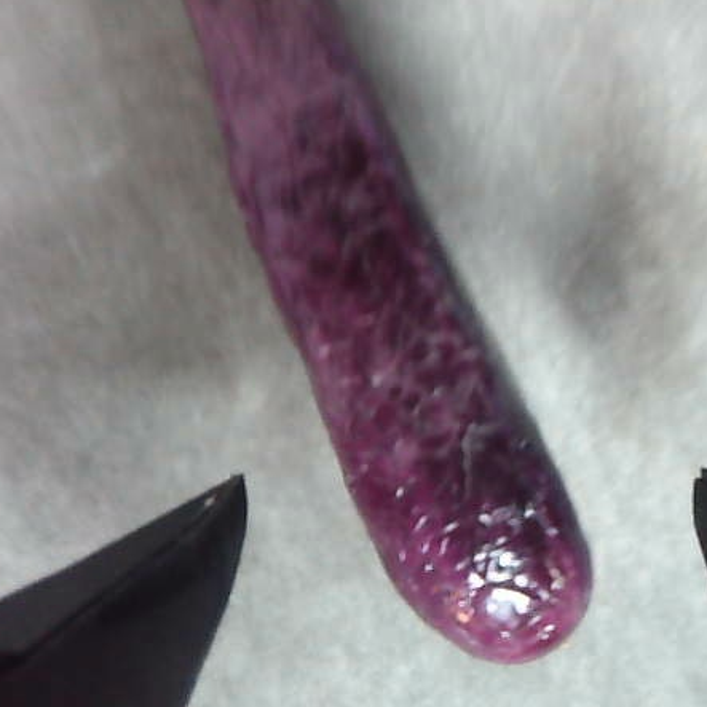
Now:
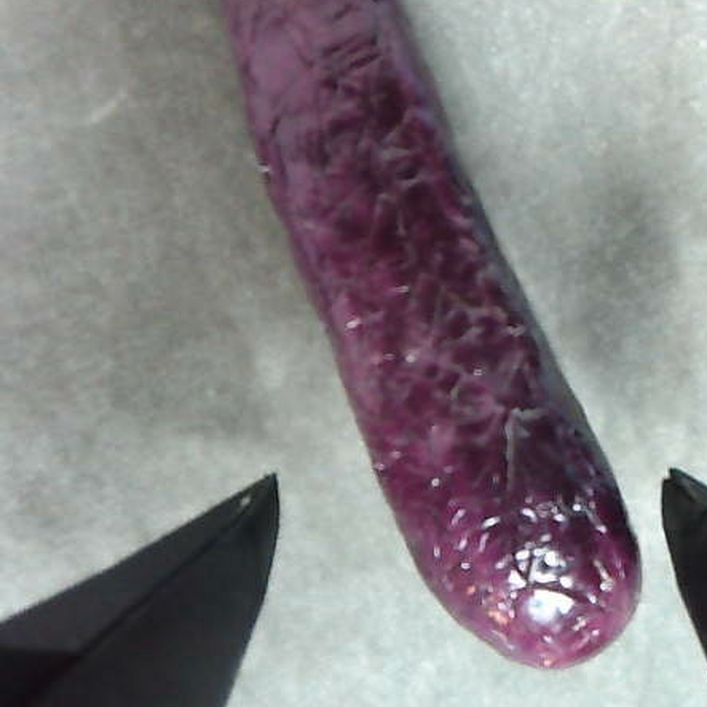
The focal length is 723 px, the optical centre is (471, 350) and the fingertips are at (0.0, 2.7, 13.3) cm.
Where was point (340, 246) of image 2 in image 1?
[312, 282]
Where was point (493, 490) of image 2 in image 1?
[453, 498]
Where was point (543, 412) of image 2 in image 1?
[496, 427]
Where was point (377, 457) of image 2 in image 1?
[347, 470]
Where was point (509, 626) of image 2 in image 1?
[470, 623]
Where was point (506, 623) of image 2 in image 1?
[467, 620]
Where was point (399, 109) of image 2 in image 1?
[363, 162]
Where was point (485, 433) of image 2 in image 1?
[445, 446]
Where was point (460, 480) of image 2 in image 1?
[422, 489]
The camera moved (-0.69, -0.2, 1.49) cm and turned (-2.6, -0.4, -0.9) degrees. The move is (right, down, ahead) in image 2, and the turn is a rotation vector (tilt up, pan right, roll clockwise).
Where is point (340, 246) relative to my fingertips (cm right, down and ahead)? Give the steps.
Same point in image 1: (312, 282)
Lens distortion: small
With the camera's turn undone = (312, 282) rotated by (2.6, 0.4, 0.9) degrees = (318, 246)
Disparity in x = 318 − 340 = -22 px
Pixels from centre = 318 − 471 = -153 px
Depth = (focal length × move right − pixels from centre × move ahead) / disparity = (723 × (-0.69) − (-153) × 1.49) / (-22) = (-498.87 − (-227.97)) / (-22) = -270.9 / (-22) = 12.3 cm
Right of the camera = (x − centre x) × depth / focal length = (340 − 471) × 12.3 / 723 = -2.2 cm
Down from the camera = (y − centre y) × depth / focal length = (246 − 350) × 12.3 / 723 = -1.8 cm
From the fingertips = (right, down, depth) − fingertips = (-2.2, -1.8, 12.3) − (0.0, 2.7, 13.3) = (-2.2, -4.5, -1.0) cm
Between the fingers? no
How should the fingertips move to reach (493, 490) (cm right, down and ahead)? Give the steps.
Same point in image 1: (453, 498)
Lens distortion: small
With the camera's turn undone = (453, 498) rotated by (2.6, 0.4, 0.9) degrees = (456, 464)
Disparity in x = 456 − 493 = -37 px
Pixels from centre = 456 − 471 = -15 px
Depth = (focal length × move right − pixels from centre × move ahead) / disparity = (723 × (-0.69) − (-15) × 1.49) / (-37) = (-498.87 − (-22.35)) / (-37) = -476.52 / (-37) = 12.9 cm
Right of the camera = (x − centre x) × depth / focal length = (493 − 471) × 12.9 / 723 = 0.4 cm
Down from the camera = (y − centre y) × depth / focal length = (490 − 350) × 12.9 / 723 = 2.5 cm
From the fingertips = (right, down, depth) − fingertips = (0.4, 2.5, 12.9) − (0.0, 2.7, 13.3) = (0.4, -0.2, -0.4) cm
Between the fingers? yes
